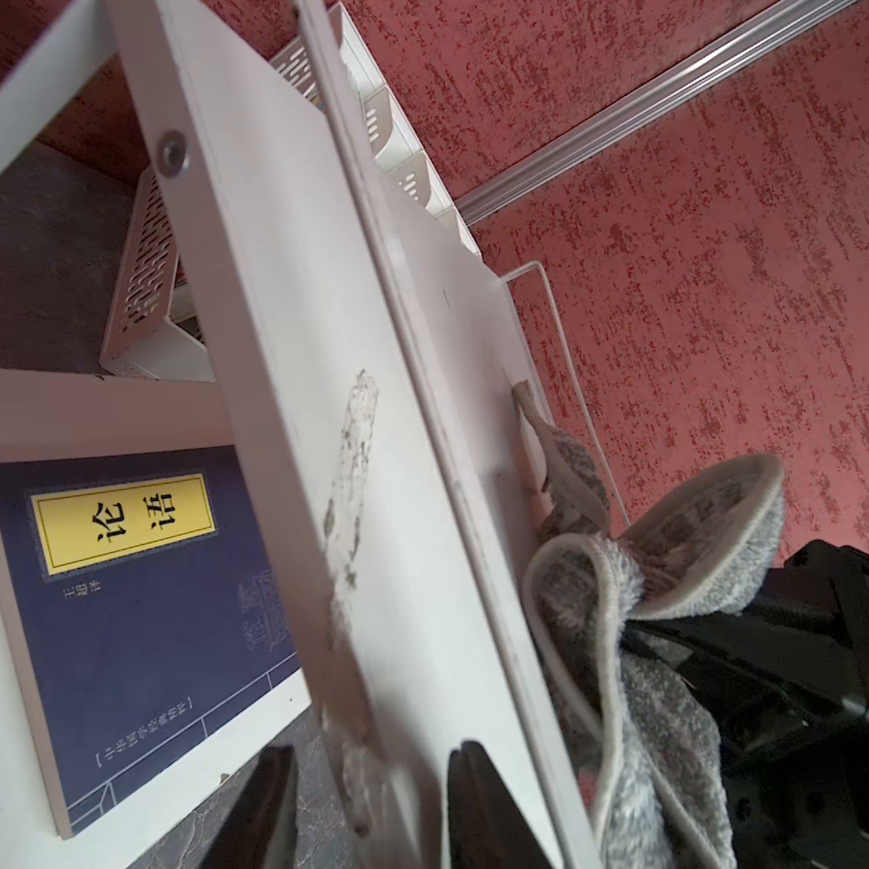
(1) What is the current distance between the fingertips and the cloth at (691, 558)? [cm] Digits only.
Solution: 13.4
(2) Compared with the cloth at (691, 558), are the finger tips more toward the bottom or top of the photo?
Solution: bottom
